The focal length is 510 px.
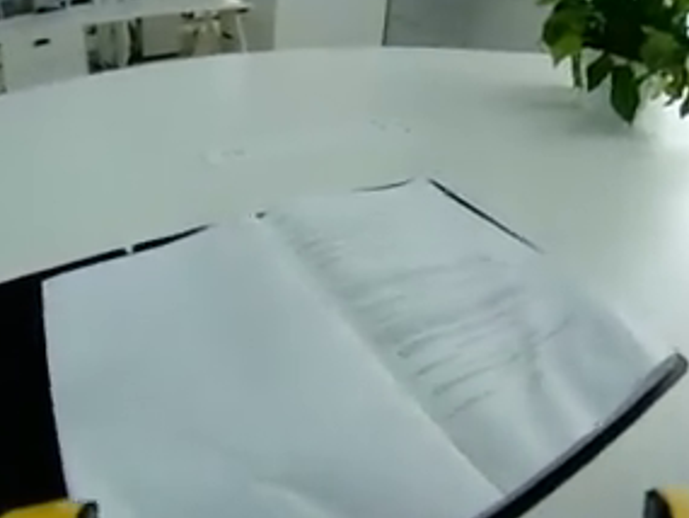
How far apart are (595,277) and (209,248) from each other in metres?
0.316

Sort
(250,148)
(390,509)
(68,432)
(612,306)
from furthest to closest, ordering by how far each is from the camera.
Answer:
(250,148), (612,306), (68,432), (390,509)

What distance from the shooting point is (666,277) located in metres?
0.399

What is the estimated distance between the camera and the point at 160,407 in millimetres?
257

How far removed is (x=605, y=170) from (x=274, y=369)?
1.757 ft

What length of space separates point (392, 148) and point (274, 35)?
7.956 ft

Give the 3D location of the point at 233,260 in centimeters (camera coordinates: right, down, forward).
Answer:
(-8.2, 0.1, 37.0)

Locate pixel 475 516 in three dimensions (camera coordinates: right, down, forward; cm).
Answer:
(5.9, 11.8, 20.7)

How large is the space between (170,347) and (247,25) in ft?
10.066

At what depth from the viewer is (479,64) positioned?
1.140 metres

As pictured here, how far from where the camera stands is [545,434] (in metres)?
0.243

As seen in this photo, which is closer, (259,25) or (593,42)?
(593,42)

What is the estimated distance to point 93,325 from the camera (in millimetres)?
309

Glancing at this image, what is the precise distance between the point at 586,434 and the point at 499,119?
594 millimetres

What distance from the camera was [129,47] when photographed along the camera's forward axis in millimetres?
4137

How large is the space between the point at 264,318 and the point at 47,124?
57.4cm

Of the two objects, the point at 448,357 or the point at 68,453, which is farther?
the point at 448,357

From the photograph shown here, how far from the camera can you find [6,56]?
1.766 meters

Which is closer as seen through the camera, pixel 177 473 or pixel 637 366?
pixel 177 473

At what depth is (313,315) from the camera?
12.64 inches

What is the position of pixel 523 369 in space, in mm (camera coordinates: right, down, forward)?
(106, 65, 285)

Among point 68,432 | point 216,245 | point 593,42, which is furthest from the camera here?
point 593,42

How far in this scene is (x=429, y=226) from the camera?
42.7cm
